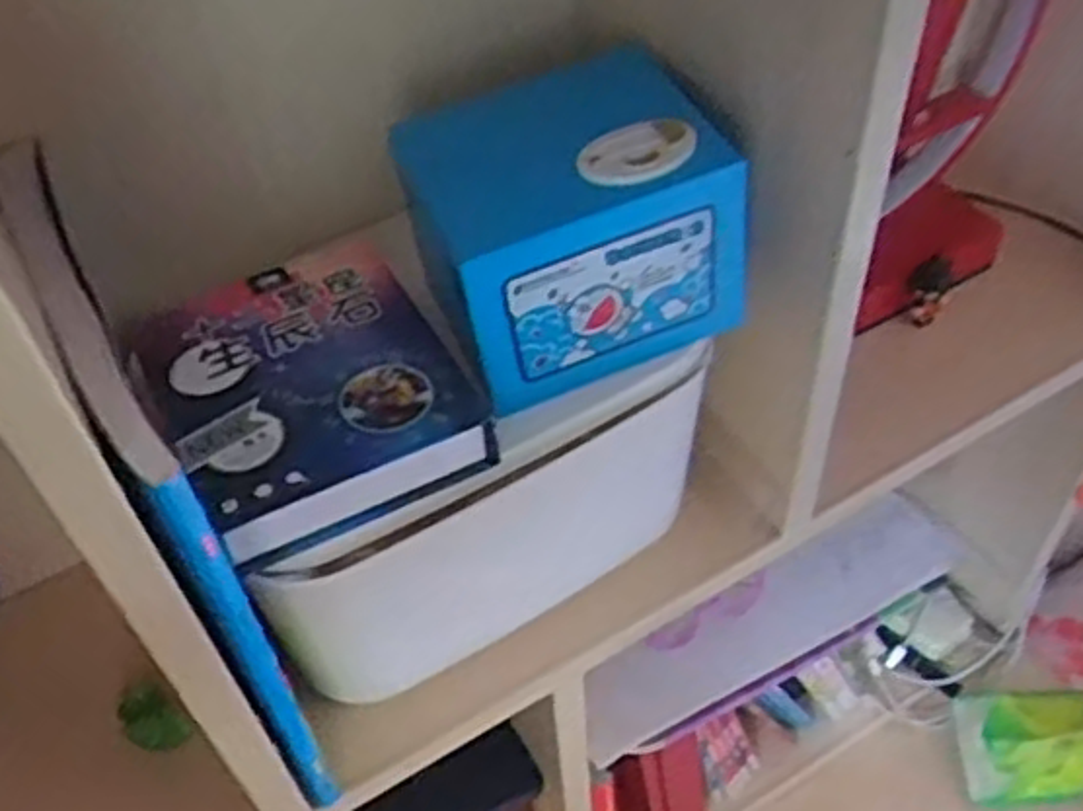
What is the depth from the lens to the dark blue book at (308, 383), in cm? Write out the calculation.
Edge pixels: (172, 454), (440, 339)
True size across the line of sight ≈ 12.3 cm
Size in the image = √((440 - 172)² + (454 - 339)²) = 292 px
Focal length ≈ 1110 px
Depth = focal length · true size / size in the image = 1110 · 12.3 / 292 = 46.8 cm
